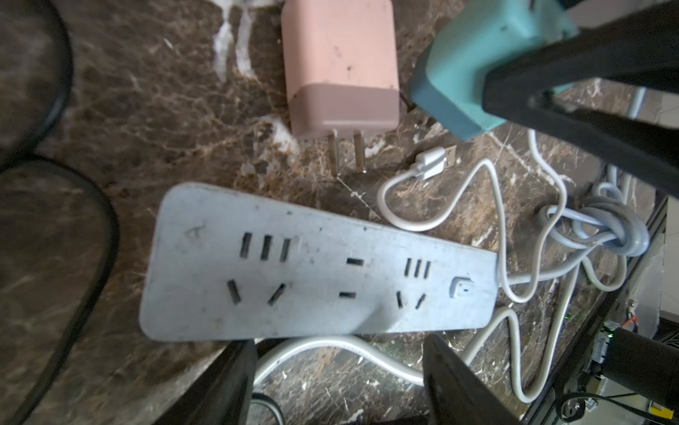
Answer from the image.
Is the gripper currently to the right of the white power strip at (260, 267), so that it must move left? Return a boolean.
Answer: True
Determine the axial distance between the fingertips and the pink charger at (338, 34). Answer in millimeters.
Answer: Approx. 36 mm.
